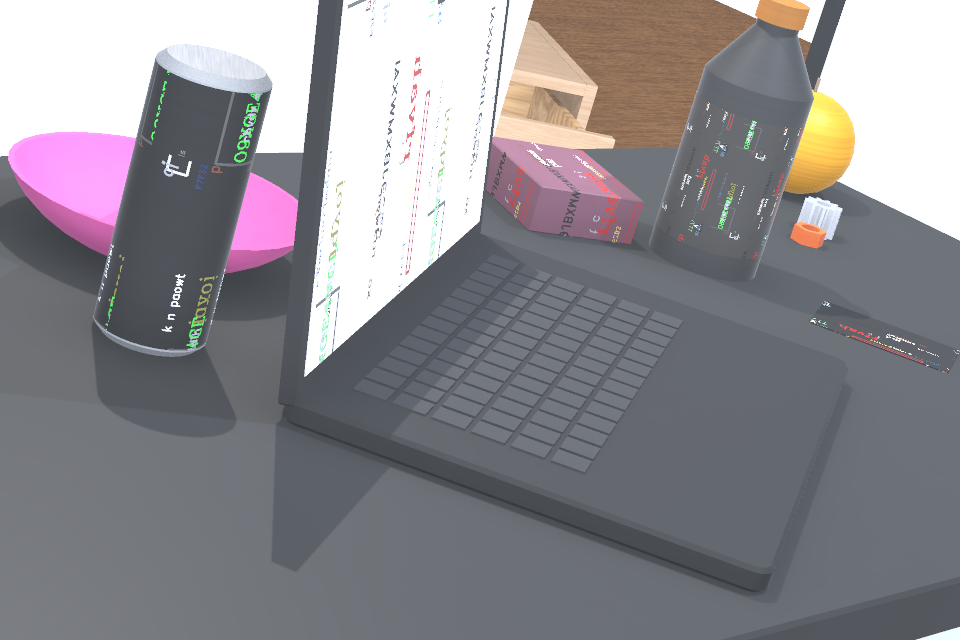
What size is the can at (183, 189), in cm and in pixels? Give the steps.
Real size ≈ 14.0 cm
Opposite edges: (143, 352), (219, 49)
Size in pixels = sqrt((219 - 143)^2 + (352 - 49)^2) = 312 px
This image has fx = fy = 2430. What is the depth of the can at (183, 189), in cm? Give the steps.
Depth = focal length * real size / size in pixels = 2430 * 14.0 / 312 = 109.0 cm
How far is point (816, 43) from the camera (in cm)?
423.5
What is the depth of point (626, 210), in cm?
146.5
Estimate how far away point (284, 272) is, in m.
1.254
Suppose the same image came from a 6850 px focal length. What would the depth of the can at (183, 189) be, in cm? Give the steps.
Depth = focal length * real size / size in pixels = 6850 * 14.0 / 312 = 307.4 cm
